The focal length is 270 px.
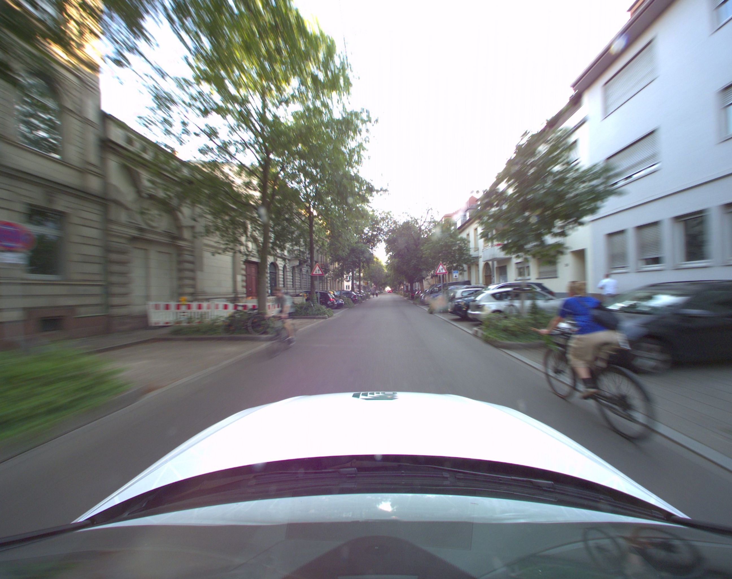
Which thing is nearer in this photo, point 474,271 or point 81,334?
point 81,334

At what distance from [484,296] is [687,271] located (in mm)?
6096

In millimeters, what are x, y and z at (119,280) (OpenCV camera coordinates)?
(-9408, -282, 10244)

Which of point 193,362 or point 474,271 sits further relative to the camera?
point 474,271

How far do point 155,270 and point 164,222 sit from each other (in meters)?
2.34

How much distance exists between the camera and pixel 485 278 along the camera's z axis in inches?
1083

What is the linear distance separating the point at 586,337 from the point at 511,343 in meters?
4.10

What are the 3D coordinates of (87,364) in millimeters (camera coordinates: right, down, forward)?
(-3852, 1022, 3718)

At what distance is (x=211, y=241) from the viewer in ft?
52.1

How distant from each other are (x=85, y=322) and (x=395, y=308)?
1817cm

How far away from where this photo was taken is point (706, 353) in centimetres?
449

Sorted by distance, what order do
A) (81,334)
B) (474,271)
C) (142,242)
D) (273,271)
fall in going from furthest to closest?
(474,271), (273,271), (142,242), (81,334)

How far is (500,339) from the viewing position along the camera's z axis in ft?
23.7

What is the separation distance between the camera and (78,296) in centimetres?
902

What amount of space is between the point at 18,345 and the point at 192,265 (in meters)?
11.4

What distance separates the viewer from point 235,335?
9189 millimetres

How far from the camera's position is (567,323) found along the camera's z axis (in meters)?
3.43

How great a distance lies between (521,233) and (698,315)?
3523mm

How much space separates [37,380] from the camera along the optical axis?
318cm

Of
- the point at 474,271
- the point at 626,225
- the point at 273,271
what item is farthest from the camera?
the point at 474,271

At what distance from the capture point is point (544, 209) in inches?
322

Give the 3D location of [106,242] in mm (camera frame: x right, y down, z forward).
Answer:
(-9642, -1614, 9981)

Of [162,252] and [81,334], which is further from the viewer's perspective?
[162,252]
